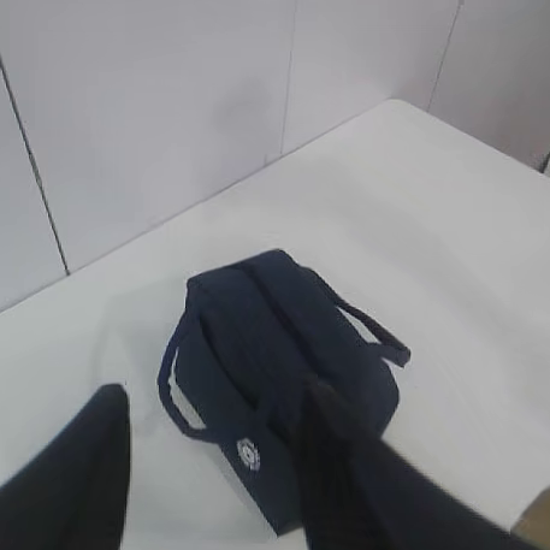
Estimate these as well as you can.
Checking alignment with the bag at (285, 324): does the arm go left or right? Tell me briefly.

Going by the photo, right.

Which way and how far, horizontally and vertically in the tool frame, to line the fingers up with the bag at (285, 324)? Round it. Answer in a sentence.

Go 7 cm to the right and 16 cm down.

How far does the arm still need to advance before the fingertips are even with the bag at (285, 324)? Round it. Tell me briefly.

About 38 cm.

